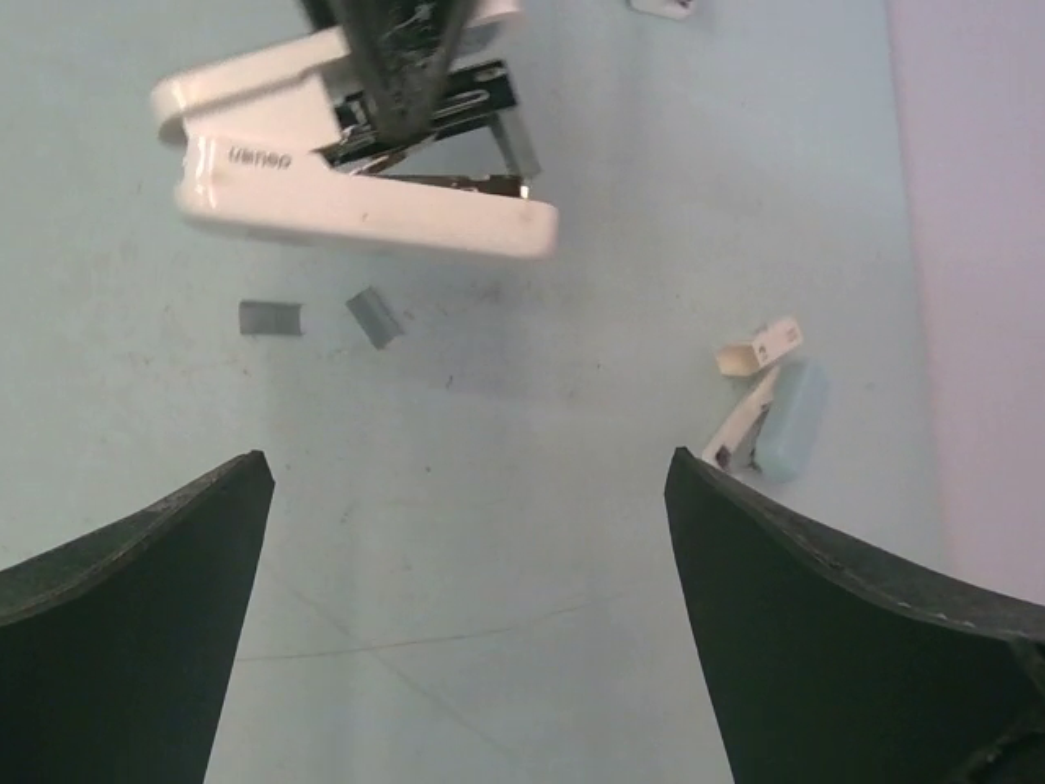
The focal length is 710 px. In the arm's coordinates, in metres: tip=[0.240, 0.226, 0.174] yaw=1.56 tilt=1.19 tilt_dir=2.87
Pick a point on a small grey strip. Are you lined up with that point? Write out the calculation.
Small grey strip: pixel (373, 314)
Going straight down, the gripper lands at: (253, 508)
Offset right in the picture ≈ 0.048 m
Offset up in the picture ≈ 0.090 m
Picture right, in the arm's axes = (cos(yaw), sin(yaw)) = (cos(1.56), sin(1.56)) = (0.011, 1.000)
Picture up, in the arm's axes = (-sin(yaw), cos(yaw)) = (-1.000, 0.011)
Move = offset right * picture right + offset up * picture up = 0.048 * (0.011, 1.000) + 0.090 * (-1.000, 0.011) = (-0.089, 0.049) m
Goal = tip + move = (0.240, 0.226) + (-0.089, 0.049) = (0.151, 0.275) m
Distance to move = sqrt((-0.089)^2 + 0.049^2) = 0.102 m
Lined up (within 0.02 m)? 0.102 >= 0.02, so no
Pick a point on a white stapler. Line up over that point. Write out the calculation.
White stapler: pixel (286, 159)
Going straight down, the gripper lands at: (253, 508)
Offset right in the picture ≈ -0.033 m (measured parallel to the ground, though from here the point appears right of the landing spot)
Offset up in the picture ≈ 0.080 m
Picture right, in the arm's axes = (cos(yaw), sin(yaw)) = (cos(1.56), sin(1.56)) = (0.011, 1.000)
Picture up, in the arm's axes = (-sin(yaw), cos(yaw)) = (-1.000, 0.011)
Move = offset right * picture right + offset up * picture up = -0.033 * (0.011, 1.000) + 0.080 * (-1.000, 0.011) = (-0.080, -0.032) m
Goal = tip + move = (0.240, 0.226) + (-0.080, -0.032) = (0.160, 0.194) m
Distance to move = sqrt((-0.080)^2 + (-0.032)^2) = 0.086 m
Lined up before the move (within 0.02 m)? 0.086 >= 0.02, so no
